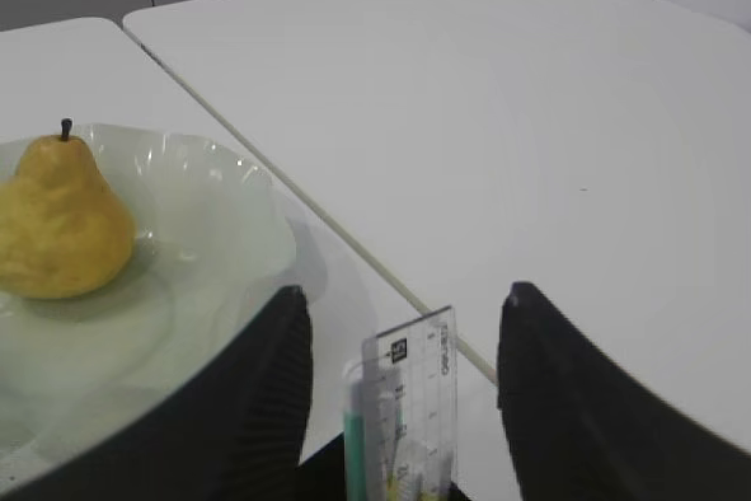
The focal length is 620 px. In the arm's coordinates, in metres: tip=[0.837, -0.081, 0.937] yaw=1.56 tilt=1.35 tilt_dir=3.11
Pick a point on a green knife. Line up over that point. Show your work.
Green knife: pixel (358, 439)
Where the gripper would land: (385, 440)
Gap right in the image ~ -0.006 m
Gap up in the image ~ 0.002 m
Image right, in the arm's axes = (cos(yaw), sin(yaw)) = (cos(1.56), sin(1.56)) = (0.011, 1.000)
Image up, in the arm's axes = (-sin(yaw), cos(yaw)) = (-1.000, 0.011)
Move = gap right * image right + gap up * image up = -0.006 * (0.011, 1.000) + 0.002 * (-1.000, 0.011) = (-0.002, -0.006) m
New position = tip + move = (0.837, -0.081) + (-0.002, -0.006) = (0.835, -0.087) m
Distance to move = sqrt((-0.002)**2 + (-0.006)**2) = 0.006 m
Lined up already (within 0.02 m)? 0.006 < 0.02, so yes
